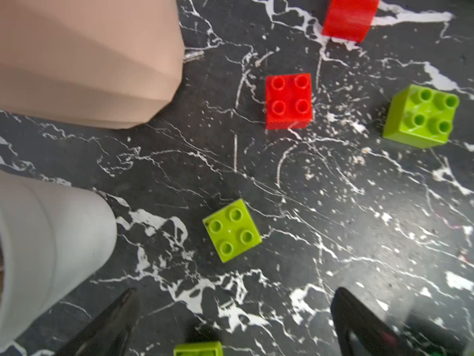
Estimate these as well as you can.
Prompt: If you were moving the white pot at 27,245 instead, would you move it left or right, as the camera sees it, to put it dead centre?
Response: right

Prompt: Which direction, right or left, would you tug the white pot at 27,245 to get it nearer the middle of the image?
Response: right

